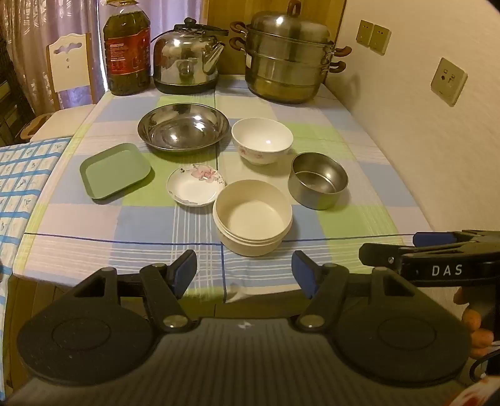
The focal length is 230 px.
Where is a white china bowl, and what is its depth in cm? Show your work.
Pixel: (262, 141)
Edges: (232, 141), (293, 141)
Span in the image = 293 − 232 = 61 px
True span ≈ 11.8 cm
Distance = focal length × true span ÷ span in the image = 230 × 11.8 ÷ 61 = 44.5 cm
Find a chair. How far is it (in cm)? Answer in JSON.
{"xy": [70, 66], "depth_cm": 101.5}
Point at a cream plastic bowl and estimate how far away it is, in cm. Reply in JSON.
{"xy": [252, 217], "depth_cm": 36.8}
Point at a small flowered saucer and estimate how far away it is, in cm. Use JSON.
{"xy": [195, 184], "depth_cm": 42.0}
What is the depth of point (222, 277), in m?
0.311
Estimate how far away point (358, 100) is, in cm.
66.8
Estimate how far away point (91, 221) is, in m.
0.335
